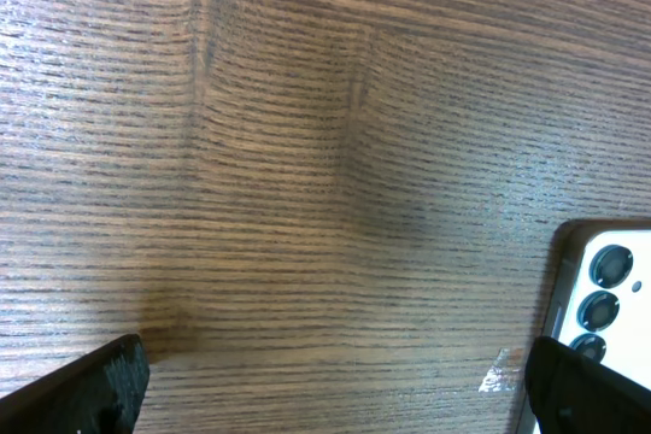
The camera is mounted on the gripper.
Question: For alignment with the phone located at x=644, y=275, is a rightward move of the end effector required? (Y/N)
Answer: Y

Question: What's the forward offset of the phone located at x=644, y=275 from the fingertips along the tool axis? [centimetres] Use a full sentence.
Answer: Only counting the approach direction, the phone located at x=644, y=275 is forward of the fingertip plane by 3.8 centimetres.

